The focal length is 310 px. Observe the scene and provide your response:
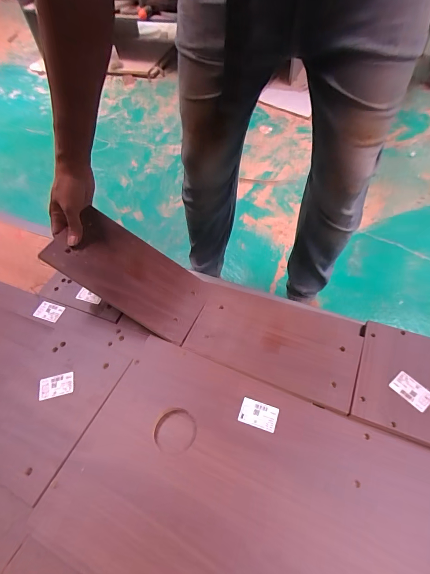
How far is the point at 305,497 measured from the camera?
44.9 centimetres

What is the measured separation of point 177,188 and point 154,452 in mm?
1212

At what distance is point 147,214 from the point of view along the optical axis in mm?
1335

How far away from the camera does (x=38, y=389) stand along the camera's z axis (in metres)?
0.557

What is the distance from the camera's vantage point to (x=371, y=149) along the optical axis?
53.8 cm

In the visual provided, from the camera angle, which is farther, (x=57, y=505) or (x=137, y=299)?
(x=137, y=299)

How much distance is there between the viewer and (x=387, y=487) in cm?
44.6

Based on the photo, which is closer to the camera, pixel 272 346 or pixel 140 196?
pixel 272 346

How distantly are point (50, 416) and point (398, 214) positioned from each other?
139.3cm

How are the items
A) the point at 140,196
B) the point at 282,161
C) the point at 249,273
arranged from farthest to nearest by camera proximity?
1. the point at 282,161
2. the point at 140,196
3. the point at 249,273

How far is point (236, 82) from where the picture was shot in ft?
1.747

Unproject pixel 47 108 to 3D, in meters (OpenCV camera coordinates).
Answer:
(-1.046, -1.108, 2.000)

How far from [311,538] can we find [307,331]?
1.098 ft

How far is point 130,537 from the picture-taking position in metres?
0.417

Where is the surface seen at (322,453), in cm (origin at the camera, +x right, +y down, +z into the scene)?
(17.1, 26.5, 48.3)

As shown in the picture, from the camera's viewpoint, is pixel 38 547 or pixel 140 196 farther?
pixel 140 196

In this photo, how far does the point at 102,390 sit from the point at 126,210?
1.000 m

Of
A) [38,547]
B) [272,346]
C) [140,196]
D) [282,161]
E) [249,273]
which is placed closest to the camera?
[38,547]

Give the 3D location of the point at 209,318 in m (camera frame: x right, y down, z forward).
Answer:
(-0.011, 0.066, 0.631)

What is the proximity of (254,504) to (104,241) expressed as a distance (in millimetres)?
534

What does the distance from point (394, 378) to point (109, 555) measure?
1.698 ft

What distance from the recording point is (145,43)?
84.26 inches

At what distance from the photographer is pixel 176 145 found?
5.398 ft
